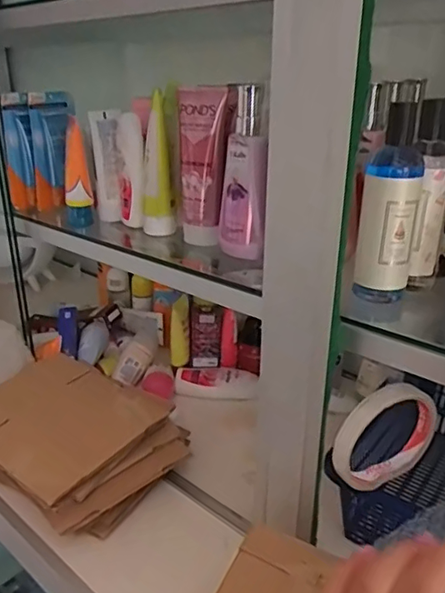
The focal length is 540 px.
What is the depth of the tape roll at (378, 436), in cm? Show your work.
Opposite edges: (428, 395), (342, 481)
Actual span ≈ 9.3 cm
Apparent span = √((428 − 342)² + (481 − 395)²) = 122 px
Depth = focal length × actual span ÷ apparent span = 540 × 9.3 ÷ 122 = 41.2 cm
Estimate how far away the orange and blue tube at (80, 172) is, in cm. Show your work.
Opposite edges: (75, 116), (75, 228)
Actual span ≈ 13.4 cm
Apparent span = 228 − 116 = 112 px
Depth = focal length × actual span ÷ apparent span = 540 × 13.4 ÷ 112 = 64.6 cm
